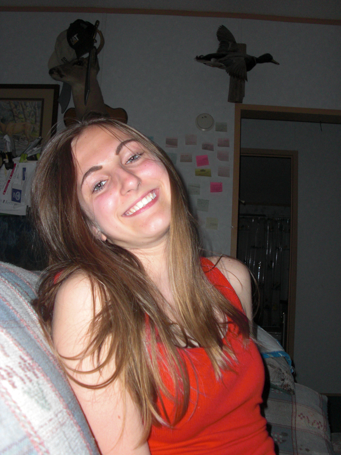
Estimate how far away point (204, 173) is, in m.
3.03
